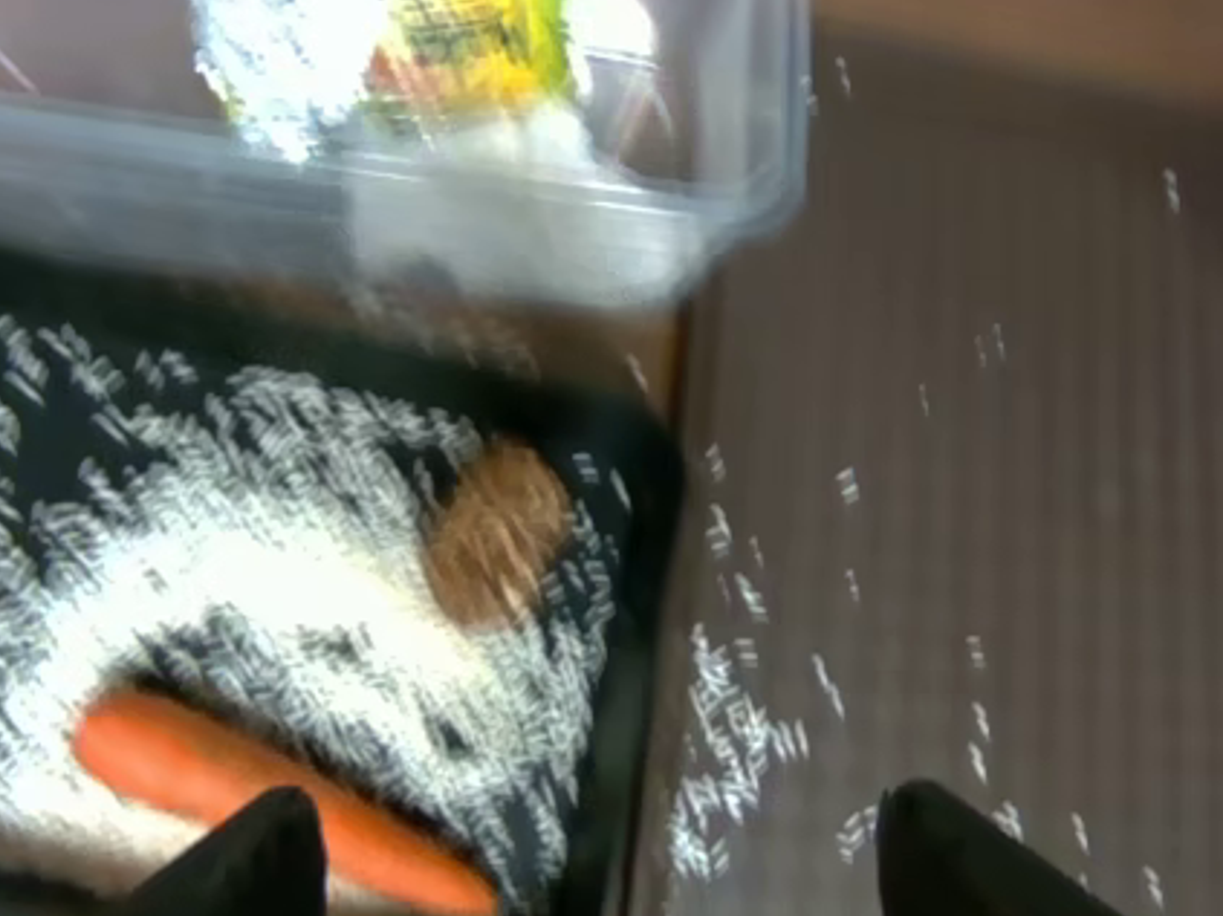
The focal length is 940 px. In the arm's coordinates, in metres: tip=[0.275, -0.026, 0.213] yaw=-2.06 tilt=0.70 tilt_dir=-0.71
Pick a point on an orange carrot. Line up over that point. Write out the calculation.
Orange carrot: pixel (163, 755)
Where the gripper would land: (471, 748)
Gap right in the image ≈ -0.090 m
Gap up in the image ≈ -0.001 m
Image right, in the arm's axes = (cos(yaw), sin(yaw)) = (cos(-2.06), sin(-2.06)) = (-0.470, -0.883)
Image up, in the arm's axes = (-sin(yaw), cos(yaw)) = (0.883, -0.470)
Move = gap right · image right + gap up · image up = -0.090 · (-0.470, -0.883) + (-0.001) · (0.883, -0.470) = (0.041, 0.080) m
New position = tip + move = (0.275, -0.026) + (0.041, 0.080) = (0.316, 0.054) m
Length of the move = √(0.041² + 0.080²) = 0.090 m
Lined up before the move (within 0.02 m)? 0.090 ≥ 0.02, so no
